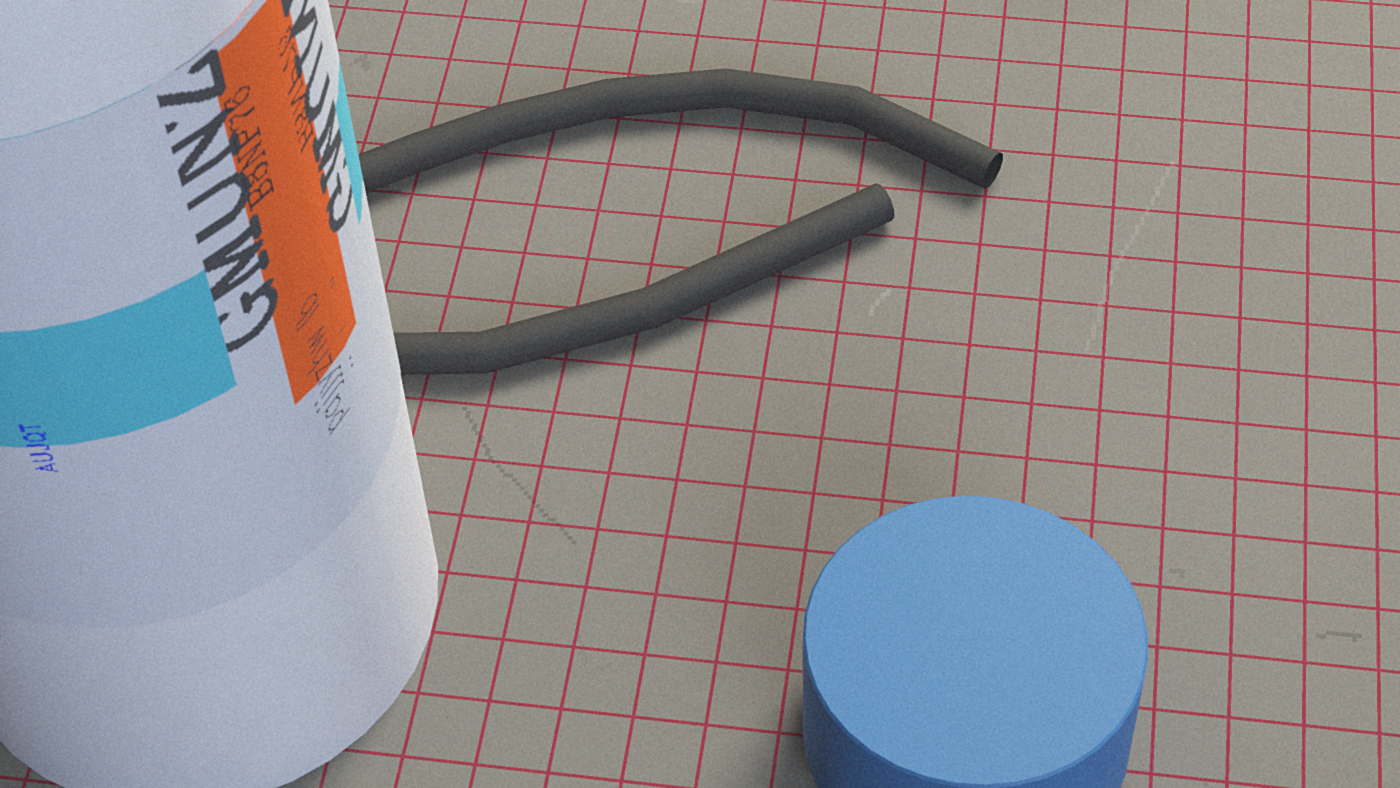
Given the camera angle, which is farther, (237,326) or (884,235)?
(884,235)

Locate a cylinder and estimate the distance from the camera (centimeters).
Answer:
(971,653), 30.0 centimeters

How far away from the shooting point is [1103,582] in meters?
0.306

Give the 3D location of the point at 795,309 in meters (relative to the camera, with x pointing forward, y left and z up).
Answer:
(0.359, -0.013, 0.011)

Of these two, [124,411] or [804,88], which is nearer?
[124,411]

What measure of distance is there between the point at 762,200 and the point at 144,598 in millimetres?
123

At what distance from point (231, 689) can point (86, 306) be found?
0.069 meters

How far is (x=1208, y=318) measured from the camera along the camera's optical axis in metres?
0.356

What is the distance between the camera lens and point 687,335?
35.7 cm

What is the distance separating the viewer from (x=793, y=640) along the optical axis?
327 mm

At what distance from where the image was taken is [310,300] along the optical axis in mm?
265

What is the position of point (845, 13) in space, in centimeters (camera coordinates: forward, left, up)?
(39.3, -2.2, 5.6)

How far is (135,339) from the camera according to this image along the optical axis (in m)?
0.249

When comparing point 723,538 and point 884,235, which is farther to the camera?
point 884,235

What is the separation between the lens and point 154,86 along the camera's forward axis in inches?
8.99

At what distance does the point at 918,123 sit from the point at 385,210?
0.248ft

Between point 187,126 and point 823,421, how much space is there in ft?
0.432

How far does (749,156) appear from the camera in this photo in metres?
0.376
